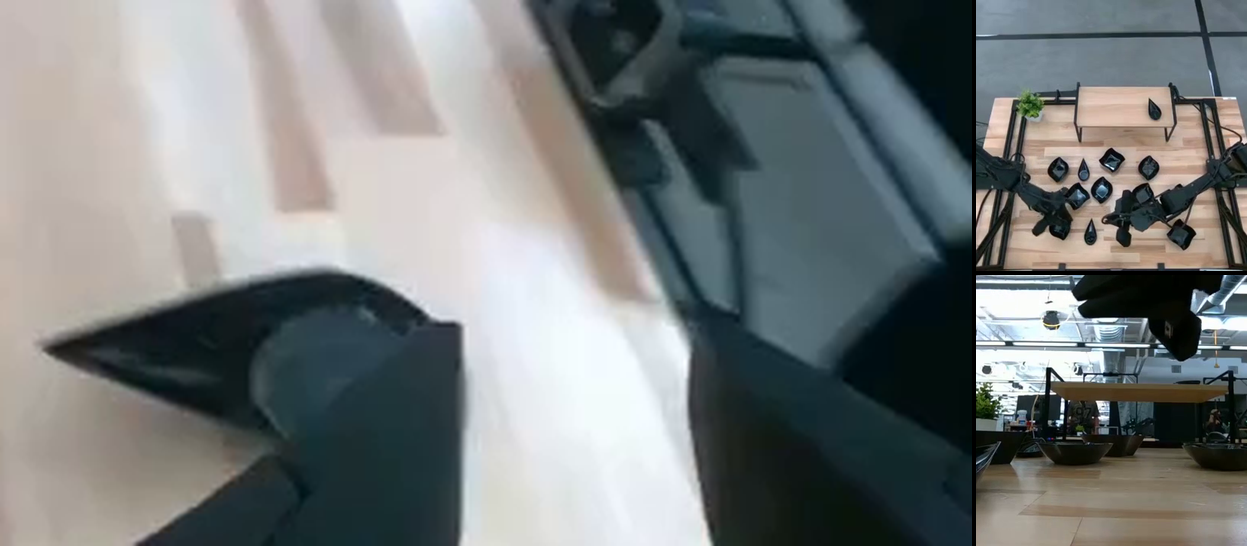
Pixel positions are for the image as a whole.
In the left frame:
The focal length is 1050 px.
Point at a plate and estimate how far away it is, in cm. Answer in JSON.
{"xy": [240, 353], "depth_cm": 22.8}
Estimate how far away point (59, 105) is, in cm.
26.4
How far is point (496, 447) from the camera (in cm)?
25.5
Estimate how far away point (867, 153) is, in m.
2.042
